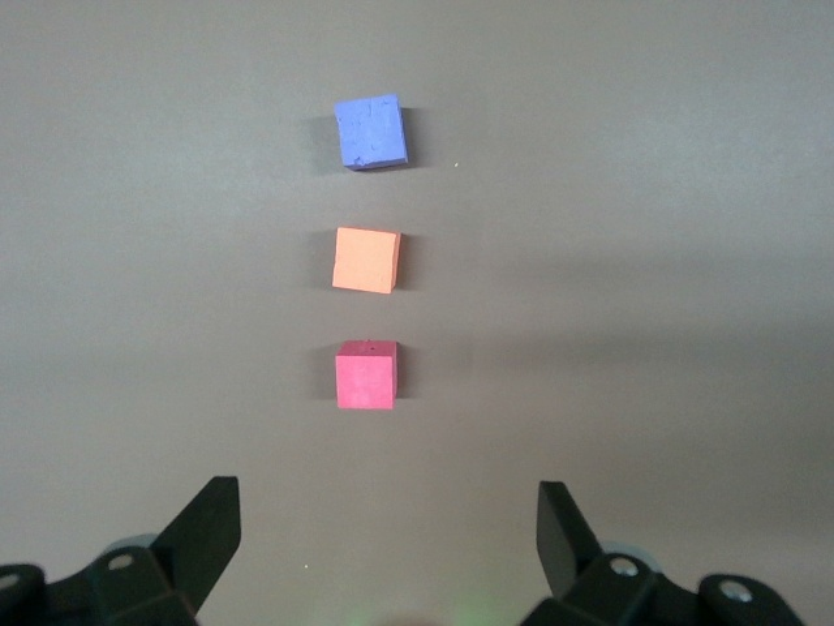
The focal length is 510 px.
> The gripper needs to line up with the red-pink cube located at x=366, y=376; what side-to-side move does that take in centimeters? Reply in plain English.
Best guess: 4.8 cm to the left.
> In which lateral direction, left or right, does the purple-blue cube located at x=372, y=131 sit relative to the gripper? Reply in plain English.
For the purple-blue cube located at x=372, y=131, it's left.
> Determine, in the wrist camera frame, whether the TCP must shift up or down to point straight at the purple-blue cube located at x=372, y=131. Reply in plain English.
It has to go up to point at the purple-blue cube located at x=372, y=131.
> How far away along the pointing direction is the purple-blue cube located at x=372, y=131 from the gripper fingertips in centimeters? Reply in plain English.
About 33.8 cm.
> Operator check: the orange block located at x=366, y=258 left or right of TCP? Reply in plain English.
I'm going with left.
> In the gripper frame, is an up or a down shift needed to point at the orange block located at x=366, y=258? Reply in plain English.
For pointing at the orange block located at x=366, y=258, the required vertical shift in gripper coordinates is up.
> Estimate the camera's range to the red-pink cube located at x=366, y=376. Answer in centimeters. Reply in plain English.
Around 53.5 cm.
